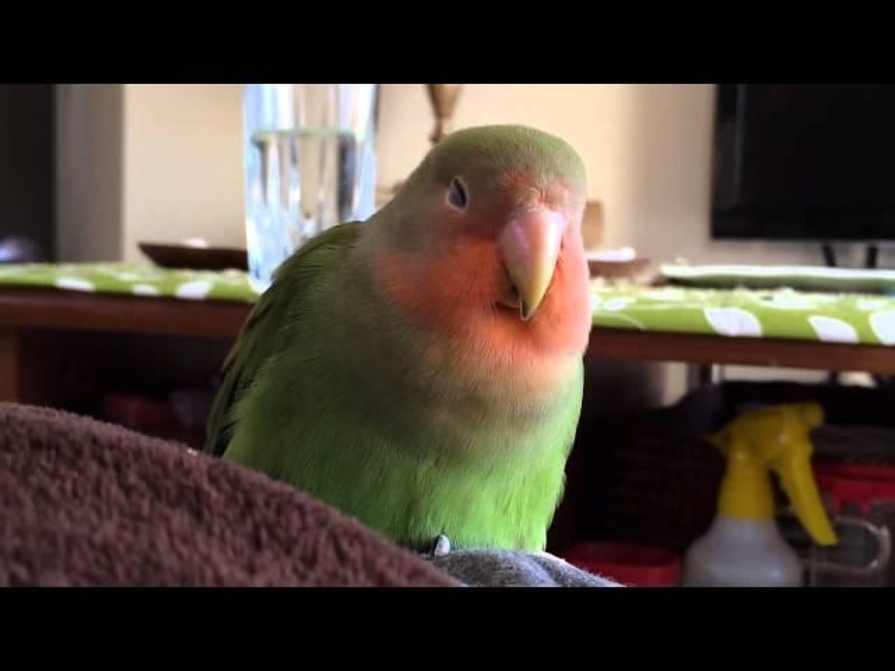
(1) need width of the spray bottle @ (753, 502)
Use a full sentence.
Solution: From the image, the width of the spray bottle @ (753, 502) is estimated at 85 millimeters.
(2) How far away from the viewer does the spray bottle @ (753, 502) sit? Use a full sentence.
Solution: The depth of the spray bottle @ (753, 502) is 1007 millimeters.
